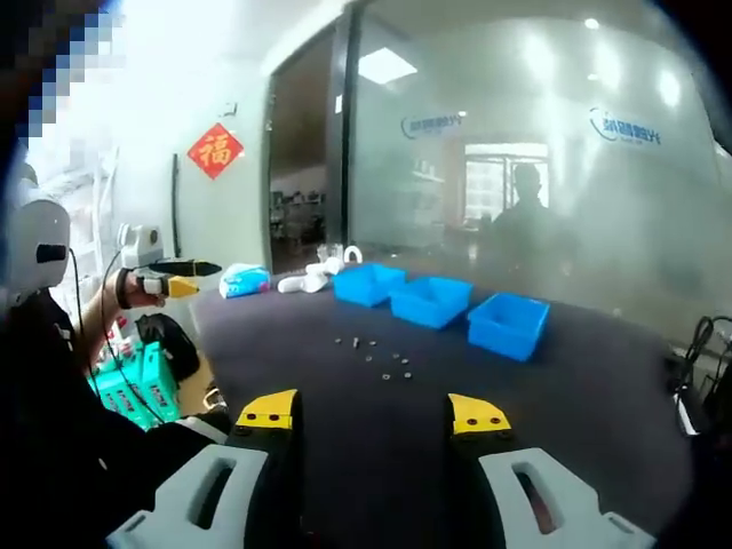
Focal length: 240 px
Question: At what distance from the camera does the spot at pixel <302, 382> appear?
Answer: 28.4 cm

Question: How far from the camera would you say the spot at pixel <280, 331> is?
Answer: 41.2 cm

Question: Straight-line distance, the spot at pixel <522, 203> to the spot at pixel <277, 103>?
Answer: 178.3 cm

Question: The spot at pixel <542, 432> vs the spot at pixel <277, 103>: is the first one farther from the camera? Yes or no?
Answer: No

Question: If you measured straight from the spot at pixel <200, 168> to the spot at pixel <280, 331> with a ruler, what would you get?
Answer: 157.6 cm

